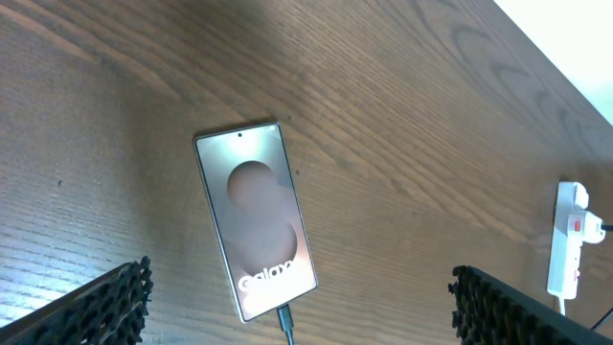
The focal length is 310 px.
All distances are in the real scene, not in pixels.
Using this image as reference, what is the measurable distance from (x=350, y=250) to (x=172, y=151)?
0.201m

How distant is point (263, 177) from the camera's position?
0.274 metres

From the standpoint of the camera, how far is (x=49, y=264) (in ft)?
0.678

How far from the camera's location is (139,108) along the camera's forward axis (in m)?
0.237

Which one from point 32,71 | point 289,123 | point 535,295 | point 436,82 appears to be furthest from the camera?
point 535,295

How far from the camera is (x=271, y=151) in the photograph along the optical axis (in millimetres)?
278

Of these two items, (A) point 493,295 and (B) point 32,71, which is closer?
(A) point 493,295

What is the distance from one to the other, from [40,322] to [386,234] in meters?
0.332

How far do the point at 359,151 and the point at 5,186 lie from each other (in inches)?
11.46

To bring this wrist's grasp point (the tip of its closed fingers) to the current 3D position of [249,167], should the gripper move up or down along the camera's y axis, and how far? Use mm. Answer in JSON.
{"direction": "up", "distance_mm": 39}

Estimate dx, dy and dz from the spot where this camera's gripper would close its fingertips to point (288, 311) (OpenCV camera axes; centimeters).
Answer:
(-1.8, 9.6, 19.5)

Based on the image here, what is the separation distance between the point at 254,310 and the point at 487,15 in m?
0.533

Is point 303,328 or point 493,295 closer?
point 493,295

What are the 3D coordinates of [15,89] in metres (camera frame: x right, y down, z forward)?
(-0.191, -0.055, 0.201)

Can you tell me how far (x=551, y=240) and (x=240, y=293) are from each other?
57.9 cm

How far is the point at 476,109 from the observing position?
0.456 m

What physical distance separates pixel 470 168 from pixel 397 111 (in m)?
0.159

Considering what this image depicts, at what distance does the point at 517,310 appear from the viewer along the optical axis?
68mm

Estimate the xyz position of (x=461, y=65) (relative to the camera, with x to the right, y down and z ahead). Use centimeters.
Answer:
(21.7, -15.3, 44.1)

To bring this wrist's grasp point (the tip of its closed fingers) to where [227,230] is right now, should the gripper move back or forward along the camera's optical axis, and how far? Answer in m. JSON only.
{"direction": "forward", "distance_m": 0.164}

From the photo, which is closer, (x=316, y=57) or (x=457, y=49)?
(x=316, y=57)

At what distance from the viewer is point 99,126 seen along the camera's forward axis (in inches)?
8.79

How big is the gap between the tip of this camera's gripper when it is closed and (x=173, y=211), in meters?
0.185

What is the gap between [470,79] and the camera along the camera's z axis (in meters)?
0.452

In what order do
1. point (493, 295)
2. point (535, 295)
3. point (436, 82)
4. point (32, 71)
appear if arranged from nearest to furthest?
1. point (493, 295)
2. point (32, 71)
3. point (436, 82)
4. point (535, 295)

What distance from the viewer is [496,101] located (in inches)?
19.10

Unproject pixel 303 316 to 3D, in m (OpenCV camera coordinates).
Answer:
(-0.006, 0.139, 0.301)
